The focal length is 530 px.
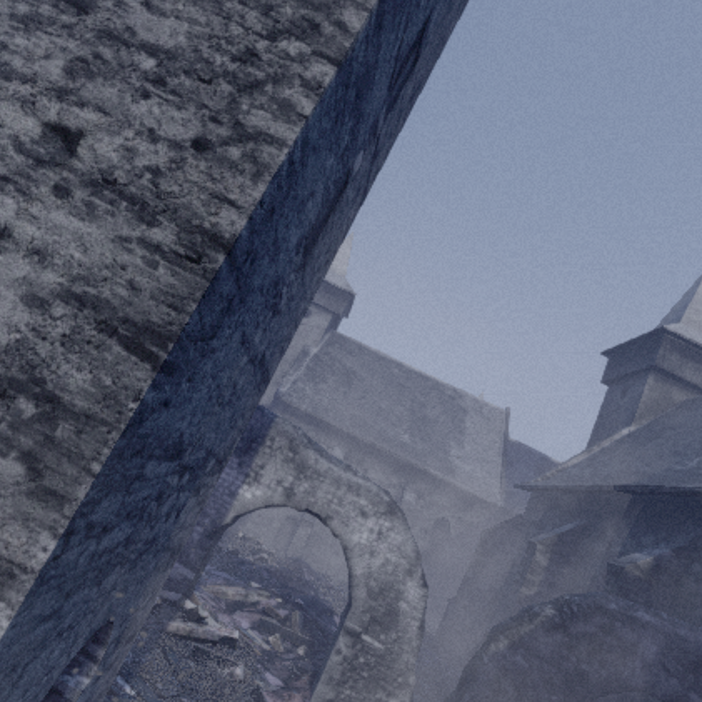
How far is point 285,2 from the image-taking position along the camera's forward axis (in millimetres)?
2788

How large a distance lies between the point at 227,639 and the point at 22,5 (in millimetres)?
9679

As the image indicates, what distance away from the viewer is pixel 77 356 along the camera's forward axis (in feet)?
7.36

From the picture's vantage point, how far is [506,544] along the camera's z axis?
2070 cm

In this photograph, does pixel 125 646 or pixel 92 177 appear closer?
pixel 92 177

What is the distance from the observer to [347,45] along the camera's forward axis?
2757 millimetres

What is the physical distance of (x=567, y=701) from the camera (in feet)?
28.5

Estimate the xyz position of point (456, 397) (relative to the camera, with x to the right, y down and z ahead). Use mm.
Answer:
(6497, 2878, 34264)

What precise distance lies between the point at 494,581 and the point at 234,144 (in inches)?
826

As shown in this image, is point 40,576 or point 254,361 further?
point 254,361

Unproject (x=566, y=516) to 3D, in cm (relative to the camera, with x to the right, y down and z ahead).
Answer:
(697, 537, 1810)

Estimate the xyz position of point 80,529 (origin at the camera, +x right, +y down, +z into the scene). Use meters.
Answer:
(-1.17, 0.76, 2.25)

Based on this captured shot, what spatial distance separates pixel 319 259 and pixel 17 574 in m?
3.64

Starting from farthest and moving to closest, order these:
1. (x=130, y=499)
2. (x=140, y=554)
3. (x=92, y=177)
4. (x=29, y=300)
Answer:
(x=140, y=554) → (x=130, y=499) → (x=92, y=177) → (x=29, y=300)

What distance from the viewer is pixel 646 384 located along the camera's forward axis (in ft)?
73.6

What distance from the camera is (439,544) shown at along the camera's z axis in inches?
1133

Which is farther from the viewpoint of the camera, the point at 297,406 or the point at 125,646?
the point at 297,406

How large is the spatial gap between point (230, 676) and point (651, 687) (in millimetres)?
6529

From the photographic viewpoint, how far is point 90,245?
2.37 m

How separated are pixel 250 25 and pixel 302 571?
2218cm

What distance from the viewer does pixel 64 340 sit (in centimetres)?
225

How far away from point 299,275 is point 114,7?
2.27m

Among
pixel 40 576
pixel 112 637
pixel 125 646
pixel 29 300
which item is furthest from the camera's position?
pixel 125 646
